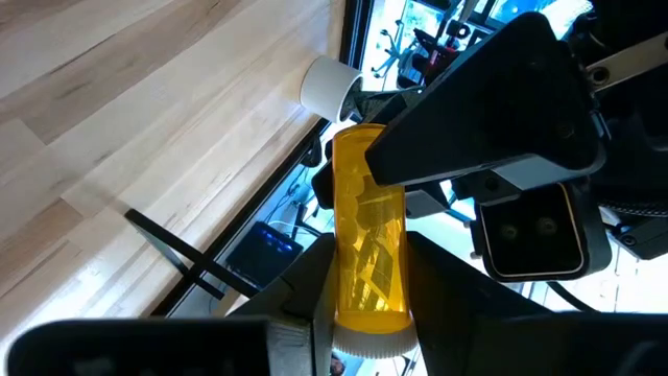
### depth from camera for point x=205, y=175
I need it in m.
roughly 0.428 meters

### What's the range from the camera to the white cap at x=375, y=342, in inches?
roughly 3.6 inches

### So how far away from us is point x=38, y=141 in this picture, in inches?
roughly 8.9 inches

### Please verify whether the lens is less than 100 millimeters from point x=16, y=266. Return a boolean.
false

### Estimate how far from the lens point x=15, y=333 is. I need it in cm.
roughly 28.8 centimeters

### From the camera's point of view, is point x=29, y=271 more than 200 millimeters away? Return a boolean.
true

